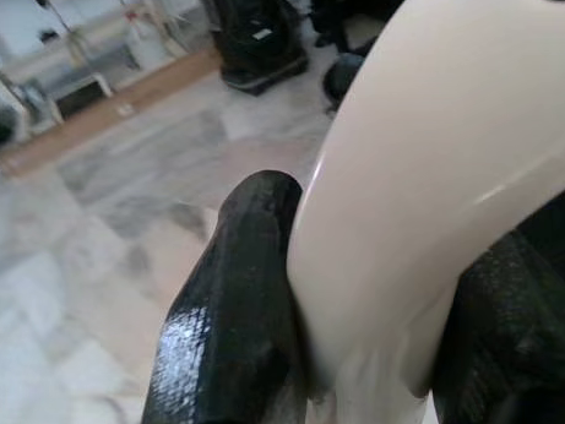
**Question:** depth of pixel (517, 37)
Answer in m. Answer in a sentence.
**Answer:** The distance from the camera to pixel (517, 37) is 0.070 metres.

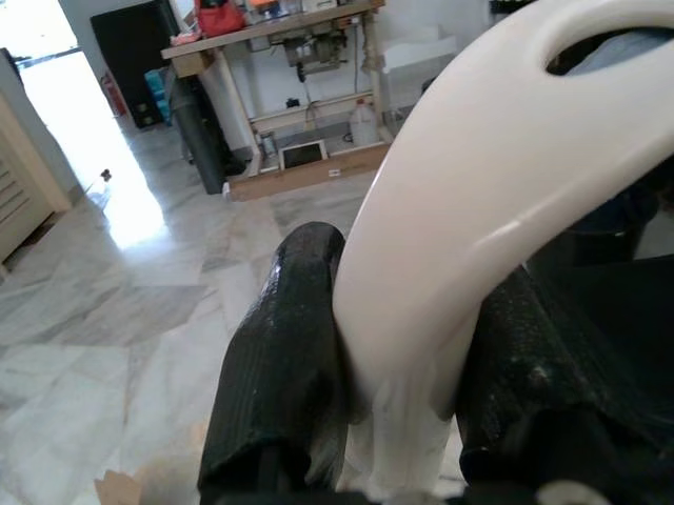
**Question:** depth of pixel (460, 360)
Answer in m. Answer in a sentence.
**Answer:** The distance from the camera to pixel (460, 360) is 0.065 metres.

